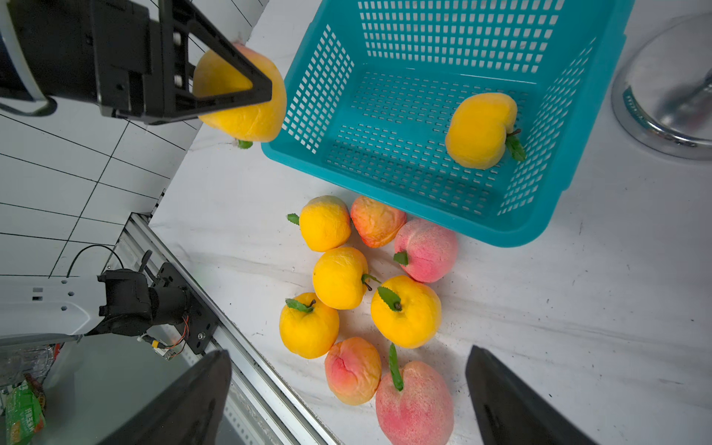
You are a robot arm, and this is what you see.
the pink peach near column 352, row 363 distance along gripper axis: 12.4 cm
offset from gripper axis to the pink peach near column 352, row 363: right: 0.4 cm, then down: 17.3 cm
